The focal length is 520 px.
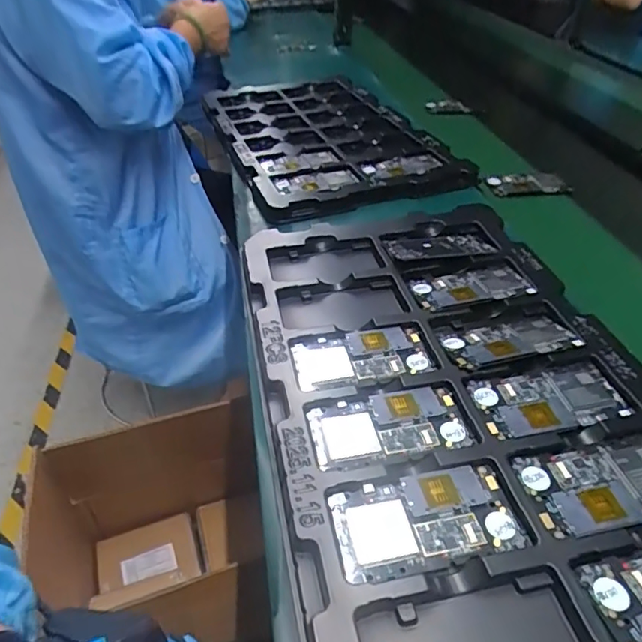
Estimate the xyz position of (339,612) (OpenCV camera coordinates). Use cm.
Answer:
(1.1, 17.5, 31.0)

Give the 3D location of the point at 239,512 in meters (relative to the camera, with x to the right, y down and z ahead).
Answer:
(-0.158, 0.372, 1.002)

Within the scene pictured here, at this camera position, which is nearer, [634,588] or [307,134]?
[634,588]

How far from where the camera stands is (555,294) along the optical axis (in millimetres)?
556

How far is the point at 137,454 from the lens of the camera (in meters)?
0.819

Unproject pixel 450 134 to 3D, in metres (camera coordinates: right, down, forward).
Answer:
(0.300, -0.432, 1.196)

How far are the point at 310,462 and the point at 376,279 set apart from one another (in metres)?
0.264

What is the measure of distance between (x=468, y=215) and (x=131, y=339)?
75.0 centimetres

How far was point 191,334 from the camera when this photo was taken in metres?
1.079

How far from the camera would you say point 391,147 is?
0.901 m

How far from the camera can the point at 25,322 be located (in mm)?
1525

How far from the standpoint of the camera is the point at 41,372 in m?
1.452

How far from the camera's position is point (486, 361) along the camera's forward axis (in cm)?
47.8

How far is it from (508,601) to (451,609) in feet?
0.117

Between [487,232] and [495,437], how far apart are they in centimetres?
32.0

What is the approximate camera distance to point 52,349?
4.911ft

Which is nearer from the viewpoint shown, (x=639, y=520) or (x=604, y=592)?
(x=604, y=592)

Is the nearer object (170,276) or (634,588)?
(634,588)

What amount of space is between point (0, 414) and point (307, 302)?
1.210 meters

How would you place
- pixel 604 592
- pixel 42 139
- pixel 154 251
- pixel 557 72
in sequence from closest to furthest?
pixel 604 592 < pixel 42 139 < pixel 154 251 < pixel 557 72

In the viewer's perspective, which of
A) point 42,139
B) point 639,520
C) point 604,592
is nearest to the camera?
point 604,592

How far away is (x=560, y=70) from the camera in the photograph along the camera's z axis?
154.7 centimetres

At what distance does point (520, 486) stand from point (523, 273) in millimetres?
274
